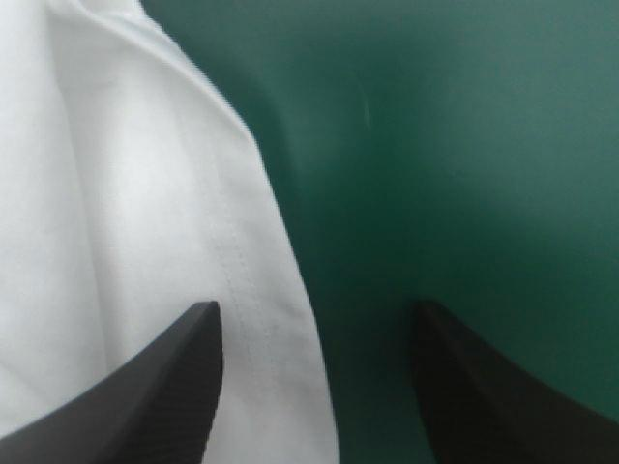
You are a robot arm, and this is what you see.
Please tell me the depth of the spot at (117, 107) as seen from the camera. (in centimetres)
10.7

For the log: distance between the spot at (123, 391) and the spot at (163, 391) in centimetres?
0.6

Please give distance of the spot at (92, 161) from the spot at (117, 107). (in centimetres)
1.4

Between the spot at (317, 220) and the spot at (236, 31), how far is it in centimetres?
4.7

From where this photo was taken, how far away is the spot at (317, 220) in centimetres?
11.6

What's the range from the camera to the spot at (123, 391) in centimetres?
7.9

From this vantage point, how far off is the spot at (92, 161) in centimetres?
10.9

